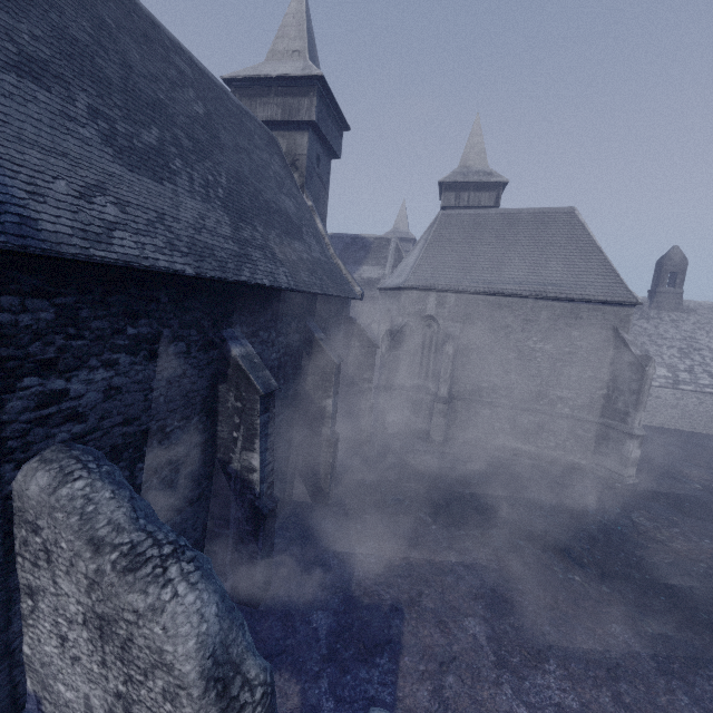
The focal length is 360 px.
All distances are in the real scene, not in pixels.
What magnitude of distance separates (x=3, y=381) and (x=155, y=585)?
8.62 feet

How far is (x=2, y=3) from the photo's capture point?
4785 mm

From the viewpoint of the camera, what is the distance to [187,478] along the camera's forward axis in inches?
264

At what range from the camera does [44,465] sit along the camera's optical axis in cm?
400

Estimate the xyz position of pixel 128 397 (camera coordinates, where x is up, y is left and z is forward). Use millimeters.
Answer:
(-595, 3333, 5215)

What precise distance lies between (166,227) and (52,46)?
300cm

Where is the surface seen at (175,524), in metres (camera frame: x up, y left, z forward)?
(-3.07, 3.31, 6.52)

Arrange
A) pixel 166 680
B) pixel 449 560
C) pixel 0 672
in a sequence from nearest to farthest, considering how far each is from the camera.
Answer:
1. pixel 166 680
2. pixel 0 672
3. pixel 449 560

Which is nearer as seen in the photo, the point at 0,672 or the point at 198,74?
the point at 0,672

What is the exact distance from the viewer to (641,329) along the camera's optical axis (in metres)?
27.4

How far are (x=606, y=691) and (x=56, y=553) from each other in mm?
9283

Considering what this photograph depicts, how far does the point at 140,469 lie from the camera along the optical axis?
5.60 m

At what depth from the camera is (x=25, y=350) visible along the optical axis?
3865mm

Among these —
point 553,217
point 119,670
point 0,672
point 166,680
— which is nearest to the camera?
point 166,680

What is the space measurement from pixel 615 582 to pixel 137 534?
11.5 m

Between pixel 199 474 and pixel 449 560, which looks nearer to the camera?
pixel 199 474

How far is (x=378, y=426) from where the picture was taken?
61.4ft

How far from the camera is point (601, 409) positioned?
15570 mm

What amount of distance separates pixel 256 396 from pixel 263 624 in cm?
476

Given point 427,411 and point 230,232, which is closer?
point 230,232

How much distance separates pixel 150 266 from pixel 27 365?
5.91 feet

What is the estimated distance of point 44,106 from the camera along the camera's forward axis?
4.70 meters

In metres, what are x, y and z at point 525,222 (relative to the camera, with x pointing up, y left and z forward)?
(6.91, -8.69, 18.36)
